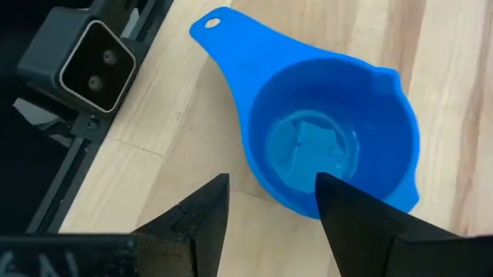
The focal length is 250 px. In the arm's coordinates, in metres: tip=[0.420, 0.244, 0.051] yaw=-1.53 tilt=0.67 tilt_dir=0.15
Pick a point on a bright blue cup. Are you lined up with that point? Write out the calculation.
Bright blue cup: at (327, 118)
Going straight down, the gripper lands at: (272, 184)
Gap right in the picture ~ 0.037 m
Gap up in the picture ~ 0.047 m
Picture right, in the arm's axes = (cos(yaw), sin(yaw)) = (cos(-1.53), sin(-1.53)) = (0.041, -0.999)
Picture up, in the arm's axes = (-sin(yaw), cos(yaw)) = (0.999, 0.041)
Move = gap right * picture right + gap up * picture up = 0.037 * (0.041, -0.999) + 0.047 * (0.999, 0.041) = (0.048, -0.035) m
Target = tip + move = (0.420, 0.244) + (0.048, -0.035) = (0.468, 0.209) m
Length of the move = sqrt(0.048**2 + (-0.035)**2) = 0.059 m
Lined up (within 0.02 m)? 0.059 >= 0.02, so no
